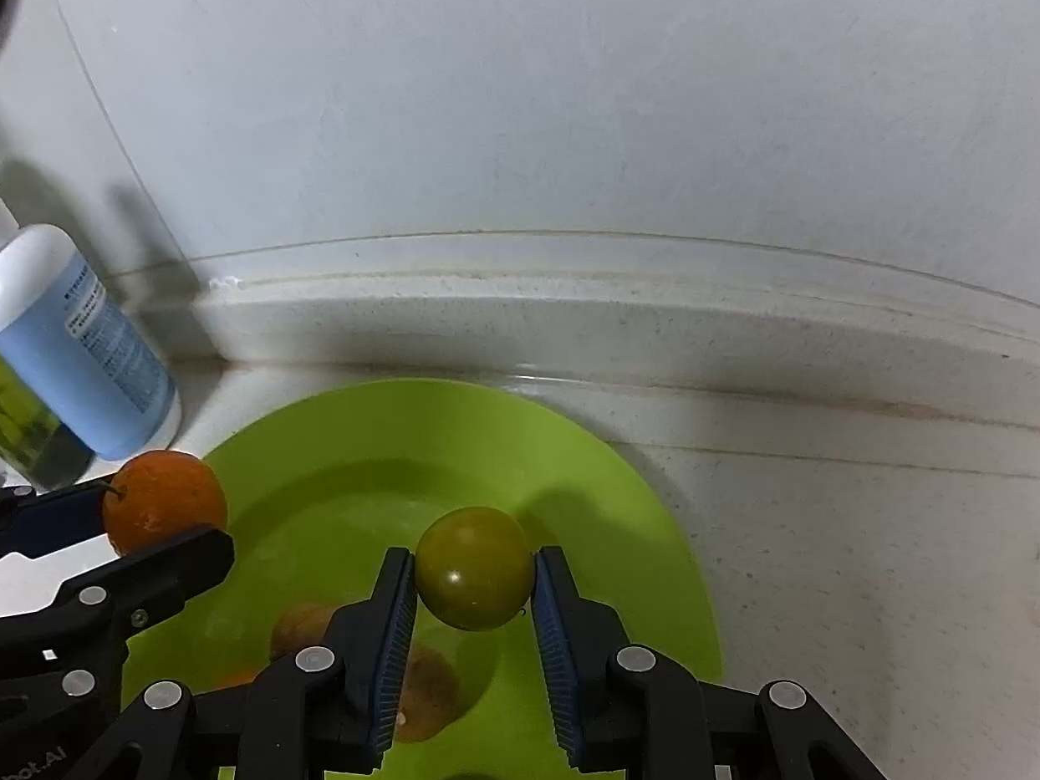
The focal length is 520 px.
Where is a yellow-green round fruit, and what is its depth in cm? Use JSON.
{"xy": [472, 563], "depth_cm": 11.0}
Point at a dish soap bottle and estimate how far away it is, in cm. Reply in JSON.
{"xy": [45, 309], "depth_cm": 15.5}
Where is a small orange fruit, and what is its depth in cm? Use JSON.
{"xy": [161, 495], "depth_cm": 12.8}
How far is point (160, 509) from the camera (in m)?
0.127
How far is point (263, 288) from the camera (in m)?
0.228
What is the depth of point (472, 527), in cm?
11.5
